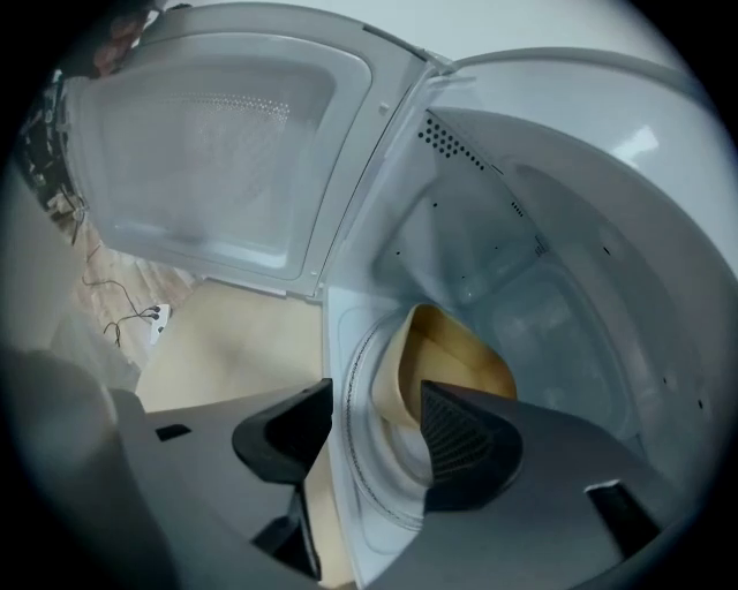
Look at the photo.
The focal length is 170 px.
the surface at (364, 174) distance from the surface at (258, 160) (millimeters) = 78
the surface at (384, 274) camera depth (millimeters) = 206
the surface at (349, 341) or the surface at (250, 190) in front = surface at (250, 190)
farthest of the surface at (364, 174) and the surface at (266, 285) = surface at (266, 285)
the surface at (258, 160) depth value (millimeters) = 94
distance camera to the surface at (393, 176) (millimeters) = 107
